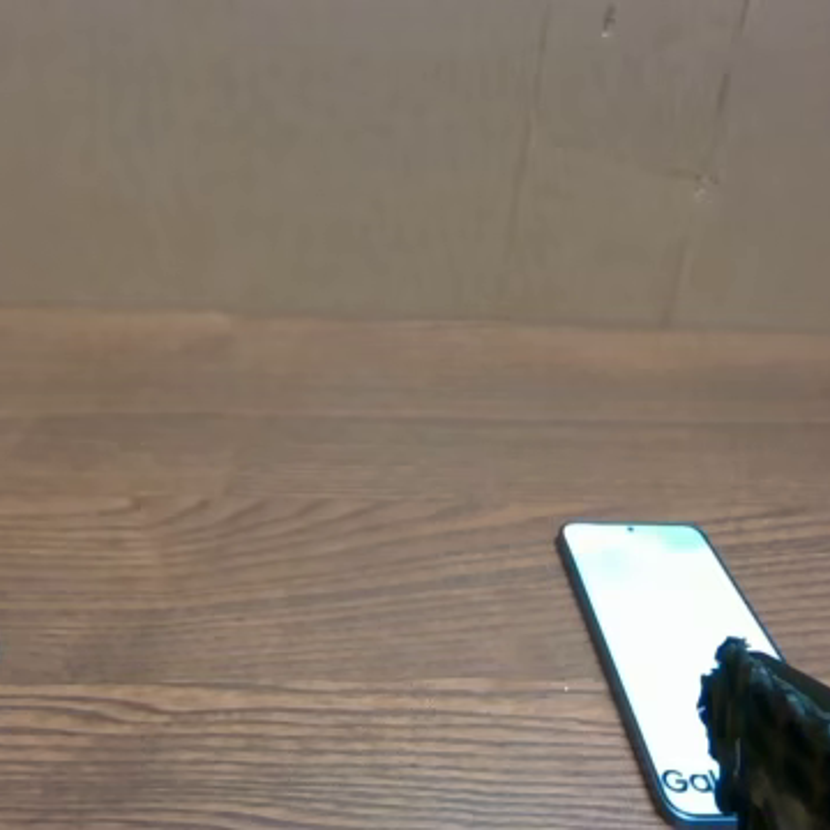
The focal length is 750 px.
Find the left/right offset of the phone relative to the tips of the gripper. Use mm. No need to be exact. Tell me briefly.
The side offset from the fingertips to the phone works out to 136 millimeters right.
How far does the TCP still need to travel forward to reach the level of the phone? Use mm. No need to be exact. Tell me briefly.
Along the tool axis, the phone sits beyond the tool tip by 197 millimeters.
